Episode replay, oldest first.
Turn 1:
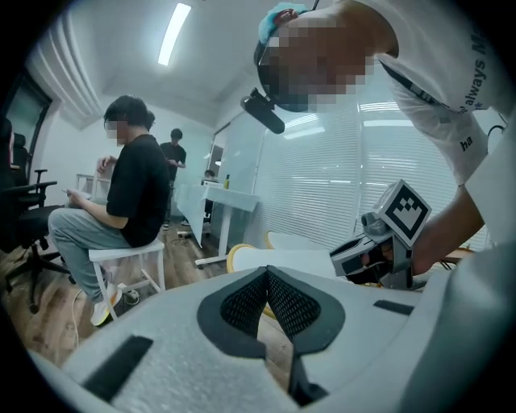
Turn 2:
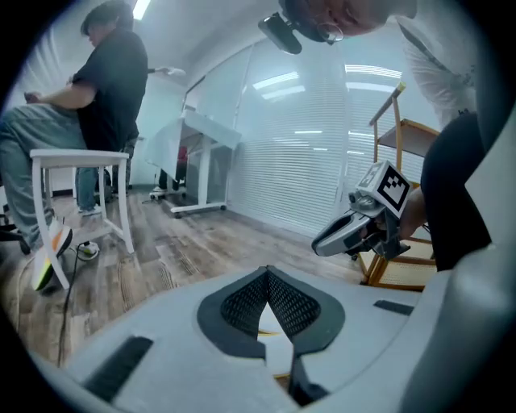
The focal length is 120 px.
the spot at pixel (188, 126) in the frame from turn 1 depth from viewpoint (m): 2.29
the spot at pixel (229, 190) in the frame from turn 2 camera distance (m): 1.27
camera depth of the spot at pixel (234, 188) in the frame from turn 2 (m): 1.23
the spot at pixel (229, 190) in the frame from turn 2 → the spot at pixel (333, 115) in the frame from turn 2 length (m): 1.14
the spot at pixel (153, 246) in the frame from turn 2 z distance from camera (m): 0.46
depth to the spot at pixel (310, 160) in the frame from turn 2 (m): 0.82
